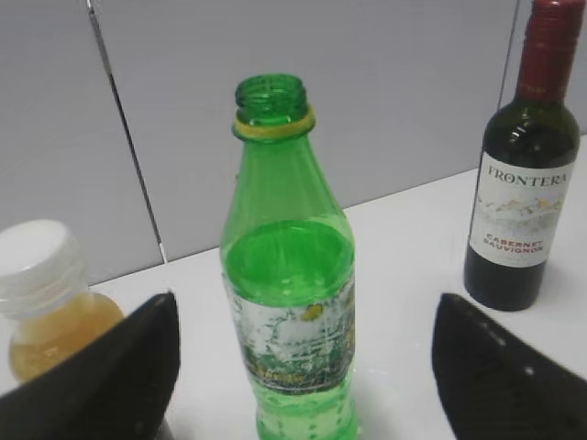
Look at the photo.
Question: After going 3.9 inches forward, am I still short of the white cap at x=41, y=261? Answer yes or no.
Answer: No.

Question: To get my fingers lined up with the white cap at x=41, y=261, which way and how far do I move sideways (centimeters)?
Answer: Left by 10.6 centimeters.

